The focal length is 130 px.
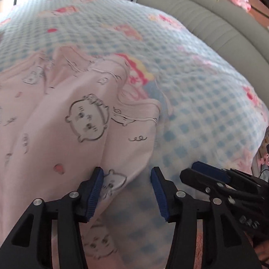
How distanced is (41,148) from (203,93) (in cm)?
32.1

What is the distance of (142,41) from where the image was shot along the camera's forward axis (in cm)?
34.9

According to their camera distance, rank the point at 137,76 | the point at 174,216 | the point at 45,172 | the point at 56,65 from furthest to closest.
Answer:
the point at 137,76 > the point at 56,65 > the point at 45,172 > the point at 174,216

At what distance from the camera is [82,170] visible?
0.109 m

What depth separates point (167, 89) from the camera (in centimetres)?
23.8

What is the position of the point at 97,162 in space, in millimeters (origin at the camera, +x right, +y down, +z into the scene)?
(-36, 27, 119)

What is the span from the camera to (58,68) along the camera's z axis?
0.158 meters

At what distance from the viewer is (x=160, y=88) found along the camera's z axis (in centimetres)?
22.9

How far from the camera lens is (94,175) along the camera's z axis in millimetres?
99

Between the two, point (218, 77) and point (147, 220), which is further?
point (218, 77)

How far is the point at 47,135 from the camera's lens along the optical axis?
90mm

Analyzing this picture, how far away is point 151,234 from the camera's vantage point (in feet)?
0.363

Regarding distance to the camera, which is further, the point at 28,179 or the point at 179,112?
the point at 179,112

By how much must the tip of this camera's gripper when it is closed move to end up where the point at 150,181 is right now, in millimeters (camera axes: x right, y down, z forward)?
(27, 13, 5)

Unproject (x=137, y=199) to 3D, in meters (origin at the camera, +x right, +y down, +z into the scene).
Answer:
(0.004, 0.069, 0.124)

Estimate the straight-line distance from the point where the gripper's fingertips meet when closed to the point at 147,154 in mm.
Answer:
29

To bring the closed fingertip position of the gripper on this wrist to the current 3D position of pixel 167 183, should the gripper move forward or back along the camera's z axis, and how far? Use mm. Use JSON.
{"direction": "back", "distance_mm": 36}

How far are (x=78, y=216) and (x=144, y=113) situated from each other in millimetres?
133

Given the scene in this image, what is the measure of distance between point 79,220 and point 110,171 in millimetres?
61

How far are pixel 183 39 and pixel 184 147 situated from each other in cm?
49.5

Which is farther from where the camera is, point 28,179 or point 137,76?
point 137,76

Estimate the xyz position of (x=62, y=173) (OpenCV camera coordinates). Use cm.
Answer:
(-6.3, 3.4, 9.6)

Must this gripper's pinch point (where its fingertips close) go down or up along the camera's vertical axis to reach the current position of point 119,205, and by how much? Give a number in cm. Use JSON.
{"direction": "down", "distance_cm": 3.5}

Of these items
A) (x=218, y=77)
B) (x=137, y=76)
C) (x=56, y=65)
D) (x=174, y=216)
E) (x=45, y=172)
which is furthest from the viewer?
(x=218, y=77)

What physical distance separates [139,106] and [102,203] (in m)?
0.122

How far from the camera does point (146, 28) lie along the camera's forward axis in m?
0.378

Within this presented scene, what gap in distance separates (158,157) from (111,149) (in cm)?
6.1
